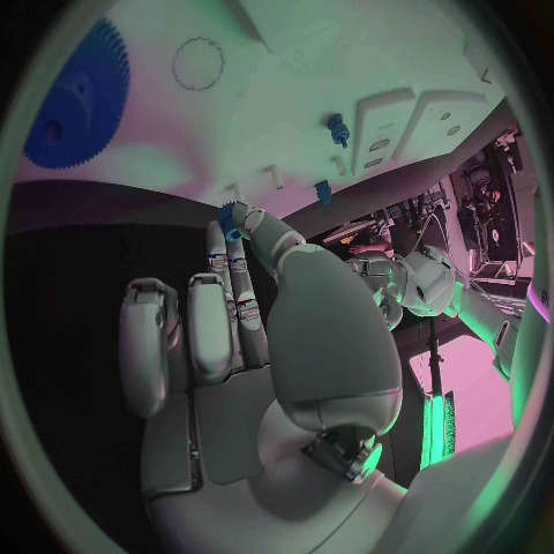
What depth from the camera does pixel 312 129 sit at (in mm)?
103

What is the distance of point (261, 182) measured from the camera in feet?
0.53

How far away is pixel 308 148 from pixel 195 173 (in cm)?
10.3

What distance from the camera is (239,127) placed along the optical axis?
0.08 metres

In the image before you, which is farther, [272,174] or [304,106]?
[272,174]

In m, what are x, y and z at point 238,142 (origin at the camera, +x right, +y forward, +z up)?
(-0.025, 0.097, 0.079)

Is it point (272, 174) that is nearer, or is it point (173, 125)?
point (173, 125)

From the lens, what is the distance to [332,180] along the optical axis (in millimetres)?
202

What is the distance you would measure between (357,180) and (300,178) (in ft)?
0.39

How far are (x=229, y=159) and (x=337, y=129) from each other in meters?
0.09

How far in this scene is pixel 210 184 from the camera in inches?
5.09

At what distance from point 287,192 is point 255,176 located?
71mm

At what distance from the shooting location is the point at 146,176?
8.2 cm

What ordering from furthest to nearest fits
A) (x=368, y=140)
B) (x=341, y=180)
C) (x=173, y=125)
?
1. (x=341, y=180)
2. (x=368, y=140)
3. (x=173, y=125)

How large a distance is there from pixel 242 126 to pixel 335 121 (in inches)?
2.82

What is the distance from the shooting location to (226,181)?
5.36 inches

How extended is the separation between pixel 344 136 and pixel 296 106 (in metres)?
0.04

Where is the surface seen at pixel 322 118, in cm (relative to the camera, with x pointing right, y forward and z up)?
(3.8, 9.3, 9.9)

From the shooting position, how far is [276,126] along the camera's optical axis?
3.65 inches

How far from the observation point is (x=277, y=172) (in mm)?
139

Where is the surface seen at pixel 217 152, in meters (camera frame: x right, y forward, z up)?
(-0.041, 0.098, 0.075)

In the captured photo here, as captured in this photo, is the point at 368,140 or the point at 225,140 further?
the point at 368,140

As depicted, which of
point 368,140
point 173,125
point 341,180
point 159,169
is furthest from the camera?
point 341,180
